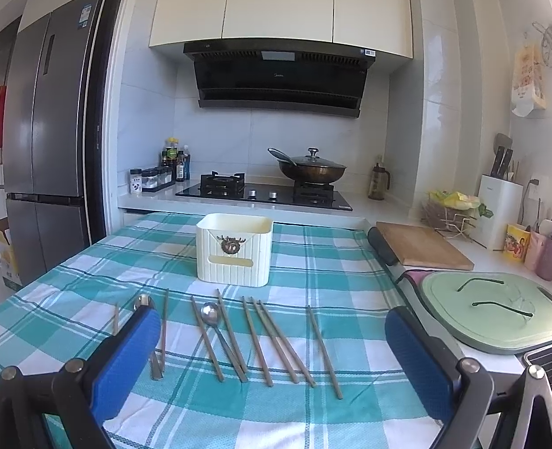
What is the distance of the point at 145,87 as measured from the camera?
1113 mm

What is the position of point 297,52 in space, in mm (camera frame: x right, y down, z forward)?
(99, -776, 1055)

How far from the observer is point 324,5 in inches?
36.73

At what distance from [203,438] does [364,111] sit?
1.596 m

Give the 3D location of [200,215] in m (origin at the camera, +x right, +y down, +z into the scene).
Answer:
(-0.290, -0.033, 1.029)

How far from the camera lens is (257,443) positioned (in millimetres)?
234

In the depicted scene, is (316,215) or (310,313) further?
(316,215)

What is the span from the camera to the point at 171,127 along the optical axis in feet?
4.893

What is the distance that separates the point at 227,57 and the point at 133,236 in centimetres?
96.1

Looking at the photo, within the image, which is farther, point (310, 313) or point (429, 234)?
point (429, 234)

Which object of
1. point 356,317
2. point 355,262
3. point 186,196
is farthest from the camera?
point 186,196

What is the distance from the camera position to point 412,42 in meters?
0.943

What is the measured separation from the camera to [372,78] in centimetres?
135.5

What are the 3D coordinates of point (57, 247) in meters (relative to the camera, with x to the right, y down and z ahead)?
(-1.154, 0.122, 1.097)

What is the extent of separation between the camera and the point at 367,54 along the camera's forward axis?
996 mm

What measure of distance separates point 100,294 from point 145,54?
3.749ft

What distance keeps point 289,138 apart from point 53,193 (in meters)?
1.319

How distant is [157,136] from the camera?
1342 millimetres

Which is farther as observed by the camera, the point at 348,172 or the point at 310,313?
the point at 348,172

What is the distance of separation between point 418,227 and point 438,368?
2.959ft

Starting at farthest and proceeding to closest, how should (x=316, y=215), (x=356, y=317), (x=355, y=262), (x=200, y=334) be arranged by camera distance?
1. (x=316, y=215)
2. (x=355, y=262)
3. (x=356, y=317)
4. (x=200, y=334)

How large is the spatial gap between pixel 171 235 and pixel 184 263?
0.215 meters

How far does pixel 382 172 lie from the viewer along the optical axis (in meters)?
1.357
